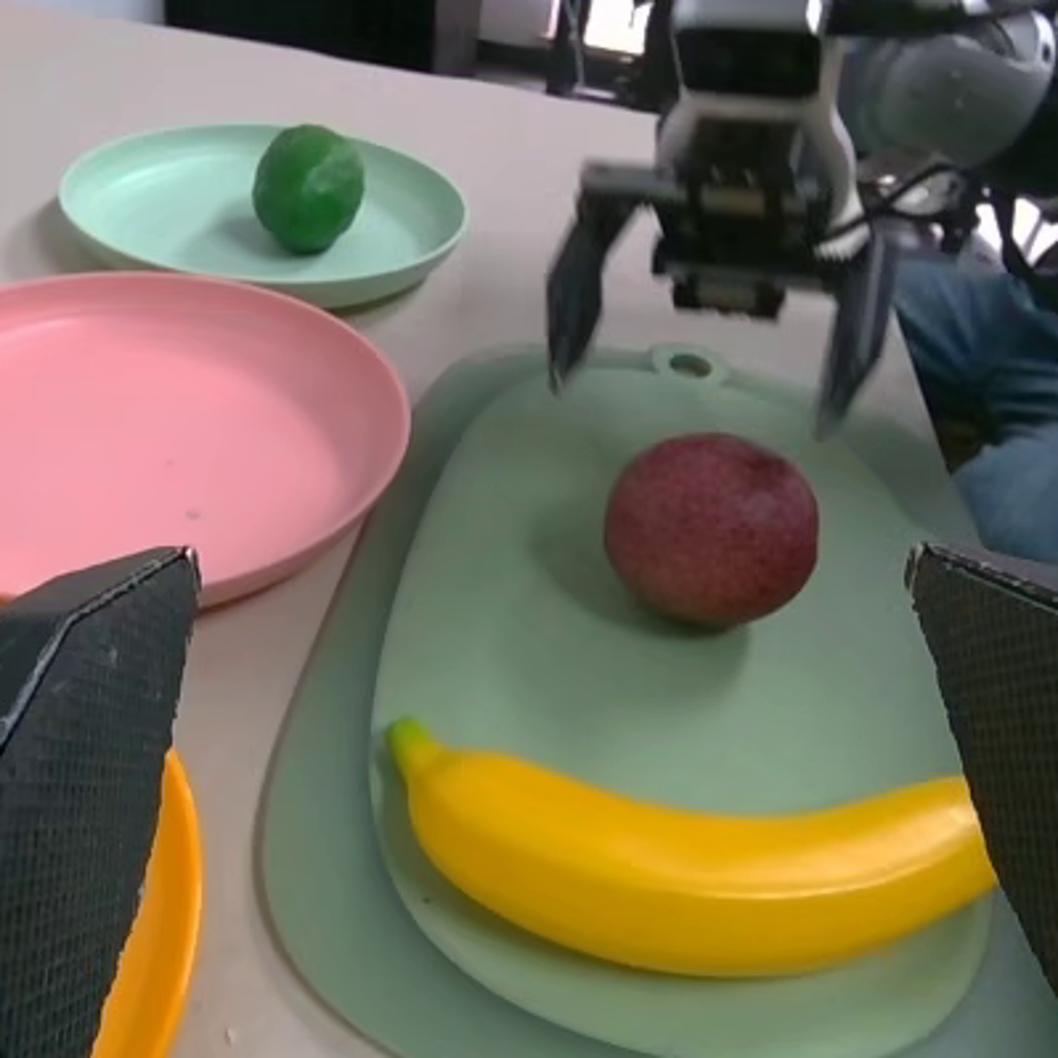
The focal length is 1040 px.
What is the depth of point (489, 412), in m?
0.401
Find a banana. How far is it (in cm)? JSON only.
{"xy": [624, 881], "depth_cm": 22.3}
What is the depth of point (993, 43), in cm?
35.9
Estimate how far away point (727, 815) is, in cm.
26.2
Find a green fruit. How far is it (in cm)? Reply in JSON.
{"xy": [311, 178], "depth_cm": 48.7}
